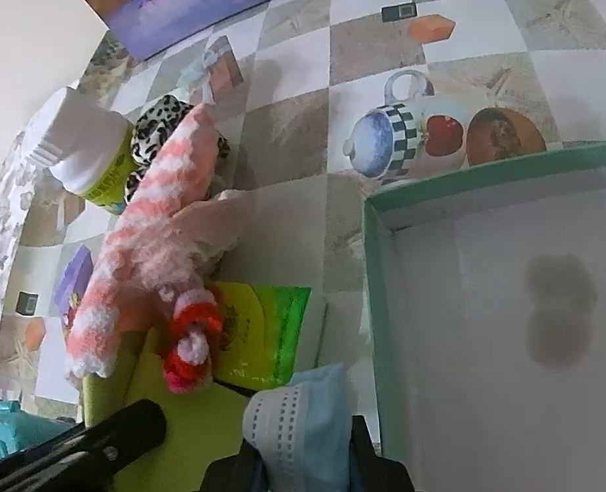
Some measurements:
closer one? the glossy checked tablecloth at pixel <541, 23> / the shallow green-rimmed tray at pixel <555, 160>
That's the shallow green-rimmed tray.
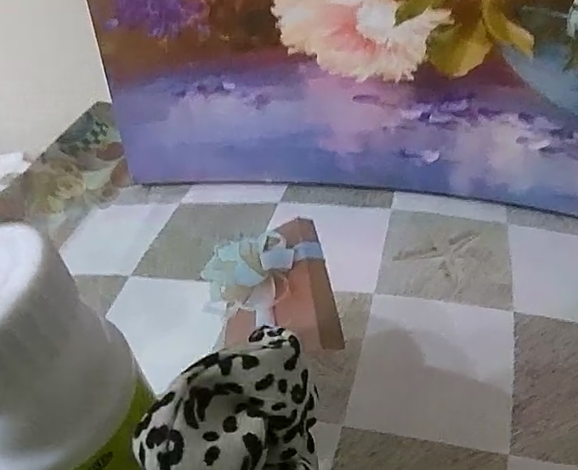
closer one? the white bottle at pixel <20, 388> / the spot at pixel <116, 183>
That's the white bottle at pixel <20, 388>.
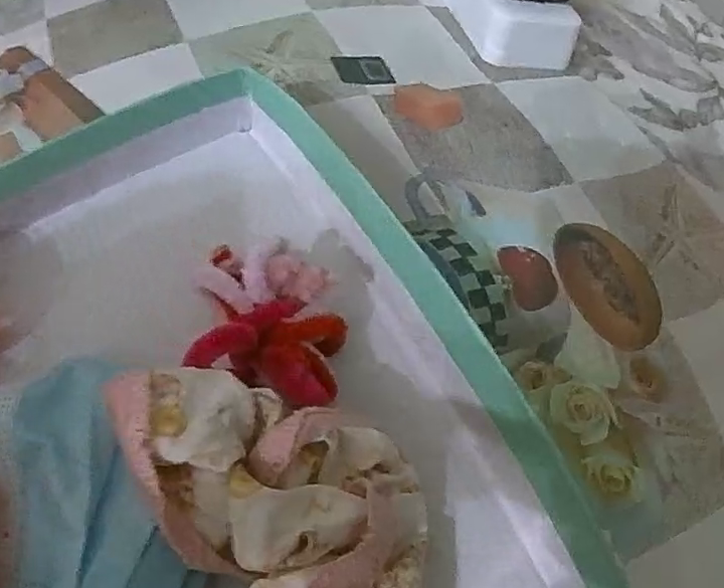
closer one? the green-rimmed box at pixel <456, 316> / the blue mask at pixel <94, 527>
That's the blue mask.
